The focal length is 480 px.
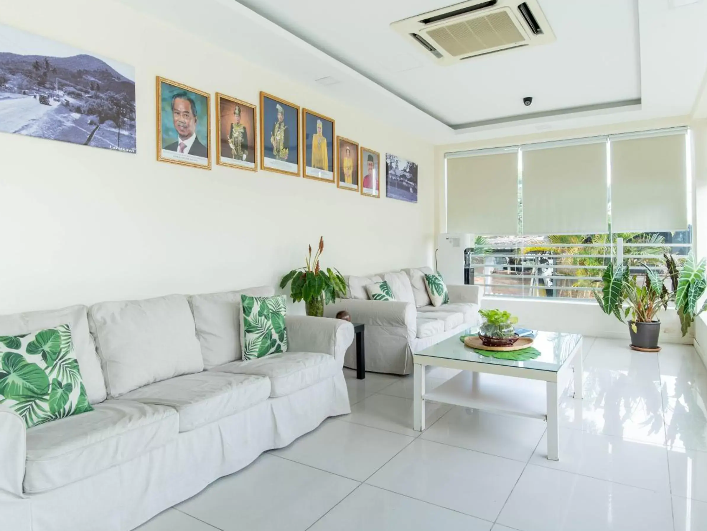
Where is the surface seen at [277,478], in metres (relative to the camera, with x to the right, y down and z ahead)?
(-0.40, 1.12, 2.50)

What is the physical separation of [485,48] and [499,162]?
128 inches

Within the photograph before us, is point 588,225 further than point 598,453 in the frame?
Yes

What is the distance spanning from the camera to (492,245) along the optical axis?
724 cm

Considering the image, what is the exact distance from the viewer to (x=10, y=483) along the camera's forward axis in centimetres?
168

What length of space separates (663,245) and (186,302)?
5.85 metres

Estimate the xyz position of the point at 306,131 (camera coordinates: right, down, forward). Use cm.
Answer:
(-45, -130, 469)

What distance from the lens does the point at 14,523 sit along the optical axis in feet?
5.52

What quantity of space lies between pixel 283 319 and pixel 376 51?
2.43 m

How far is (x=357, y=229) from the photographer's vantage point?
18.1 feet

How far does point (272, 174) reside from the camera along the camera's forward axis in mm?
4301

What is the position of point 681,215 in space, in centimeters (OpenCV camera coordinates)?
(401, -60, 579)

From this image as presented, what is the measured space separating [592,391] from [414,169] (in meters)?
3.93

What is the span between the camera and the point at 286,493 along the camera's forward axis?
234 cm

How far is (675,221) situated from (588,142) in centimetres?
148

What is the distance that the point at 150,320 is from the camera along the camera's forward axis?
112 inches

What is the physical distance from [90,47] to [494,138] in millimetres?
5344

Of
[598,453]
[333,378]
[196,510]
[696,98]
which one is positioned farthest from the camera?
[696,98]

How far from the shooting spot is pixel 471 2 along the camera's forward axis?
328 centimetres

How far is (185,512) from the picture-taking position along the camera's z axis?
7.22 feet

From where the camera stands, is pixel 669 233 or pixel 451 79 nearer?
pixel 451 79

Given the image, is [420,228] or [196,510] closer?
[196,510]

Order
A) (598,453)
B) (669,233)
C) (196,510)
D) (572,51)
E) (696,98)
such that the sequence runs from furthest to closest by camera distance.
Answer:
(669,233)
(696,98)
(572,51)
(598,453)
(196,510)
